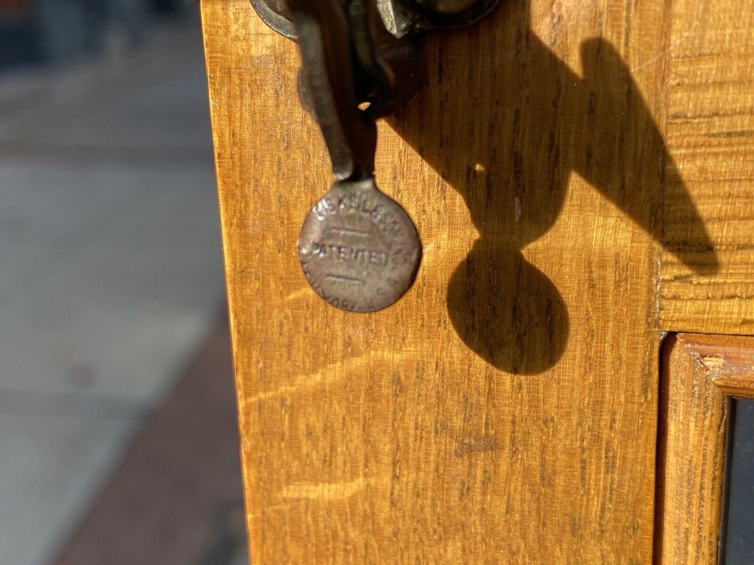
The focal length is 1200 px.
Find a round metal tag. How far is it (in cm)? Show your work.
Position in the image: (359, 248)
Edge pixels: (340, 182), (377, 309)
Size in the image = √((377 − 340)² + (309 − 182)²) = 132 px
Physical size ≈ 3.0 cm
Depth = focal length × physical size / size in the image = 1200 × 3.0 / 132 = 27.3 cm
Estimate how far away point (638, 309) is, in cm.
29.1
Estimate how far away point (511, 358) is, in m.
0.30
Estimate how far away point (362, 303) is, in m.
0.27
